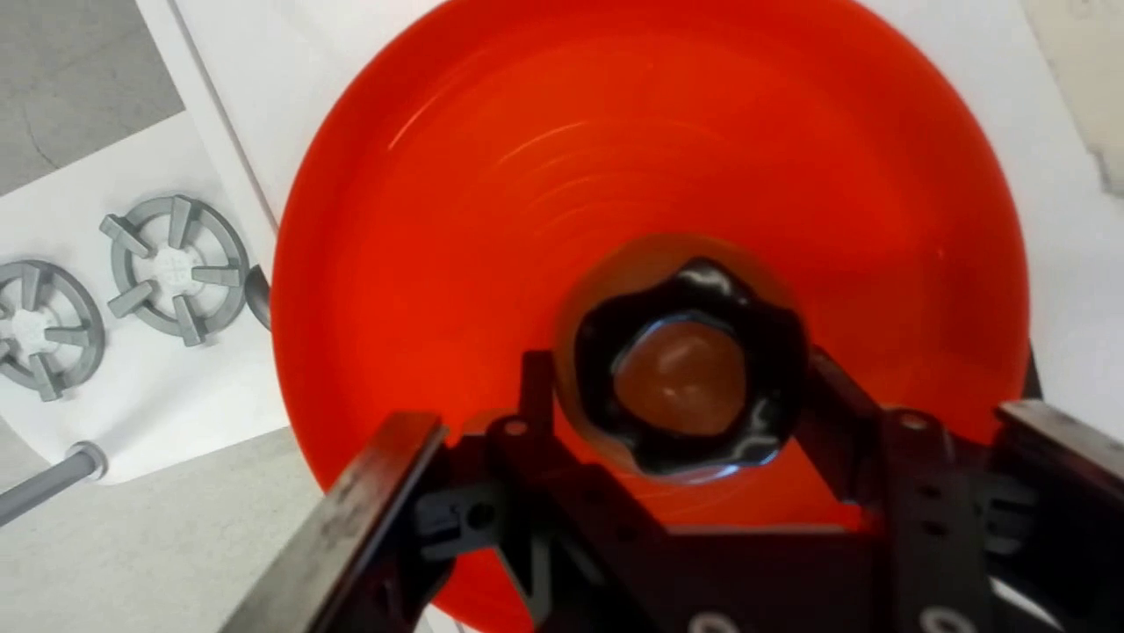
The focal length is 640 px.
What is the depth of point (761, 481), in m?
0.182
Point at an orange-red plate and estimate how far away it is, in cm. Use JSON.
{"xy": [556, 128], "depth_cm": 16.8}
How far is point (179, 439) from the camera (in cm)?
64.0
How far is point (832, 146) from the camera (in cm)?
15.6
